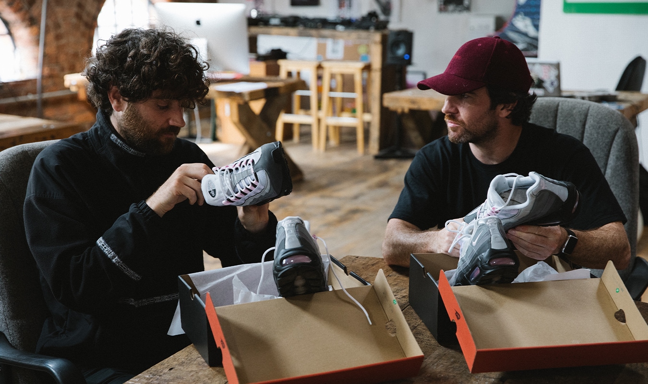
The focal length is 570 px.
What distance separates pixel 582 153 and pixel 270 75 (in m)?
4.74

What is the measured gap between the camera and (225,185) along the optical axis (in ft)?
3.58

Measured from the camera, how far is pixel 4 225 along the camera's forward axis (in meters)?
1.21

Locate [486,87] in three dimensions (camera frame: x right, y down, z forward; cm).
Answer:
(45, -29, 158)

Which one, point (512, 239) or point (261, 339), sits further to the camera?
point (512, 239)

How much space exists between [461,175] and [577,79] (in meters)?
3.89

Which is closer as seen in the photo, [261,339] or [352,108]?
[261,339]

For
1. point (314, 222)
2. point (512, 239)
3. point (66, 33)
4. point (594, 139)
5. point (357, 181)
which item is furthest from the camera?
point (66, 33)

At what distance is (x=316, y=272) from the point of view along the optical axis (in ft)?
2.95

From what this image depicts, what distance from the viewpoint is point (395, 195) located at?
4.42 metres

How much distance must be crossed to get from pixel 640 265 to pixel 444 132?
156 inches

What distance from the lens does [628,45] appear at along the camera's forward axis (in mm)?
4641

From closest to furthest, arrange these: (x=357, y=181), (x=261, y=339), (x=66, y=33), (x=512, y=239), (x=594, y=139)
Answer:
(x=261, y=339) < (x=512, y=239) < (x=594, y=139) < (x=357, y=181) < (x=66, y=33)

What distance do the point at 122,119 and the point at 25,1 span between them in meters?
4.94

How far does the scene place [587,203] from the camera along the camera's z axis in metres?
1.48

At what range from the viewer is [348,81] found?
688 cm

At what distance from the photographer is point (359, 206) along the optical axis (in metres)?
4.15

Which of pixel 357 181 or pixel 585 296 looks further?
pixel 357 181

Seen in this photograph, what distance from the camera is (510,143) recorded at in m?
1.59

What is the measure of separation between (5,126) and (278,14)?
15.7 ft

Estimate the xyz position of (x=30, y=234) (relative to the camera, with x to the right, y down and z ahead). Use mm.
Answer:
(-586, 86, 1138)

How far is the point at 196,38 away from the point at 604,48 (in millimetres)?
3322

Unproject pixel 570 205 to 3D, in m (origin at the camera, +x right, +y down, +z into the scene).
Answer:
(0.45, 0.02, 1.03)
